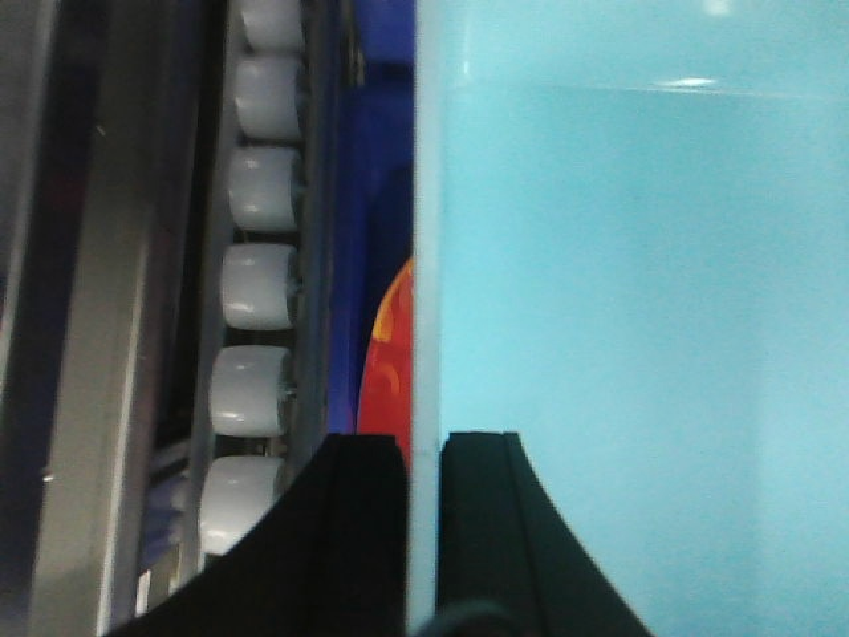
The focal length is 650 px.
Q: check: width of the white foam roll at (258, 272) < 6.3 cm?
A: yes
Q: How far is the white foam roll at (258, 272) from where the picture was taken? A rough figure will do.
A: ~24 cm
